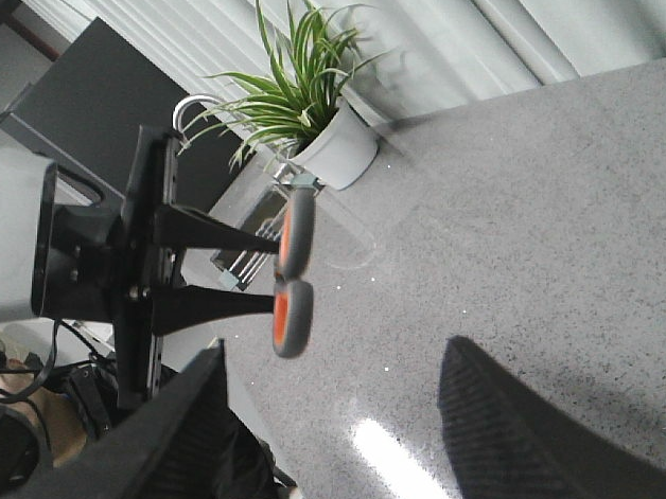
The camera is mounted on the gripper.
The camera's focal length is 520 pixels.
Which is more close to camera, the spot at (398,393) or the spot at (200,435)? The spot at (200,435) is closer.
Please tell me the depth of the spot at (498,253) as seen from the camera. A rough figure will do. It's 0.59 metres away.
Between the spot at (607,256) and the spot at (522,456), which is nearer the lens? Should be the spot at (522,456).
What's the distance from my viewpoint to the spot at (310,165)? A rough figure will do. Roughly 1.13 metres.
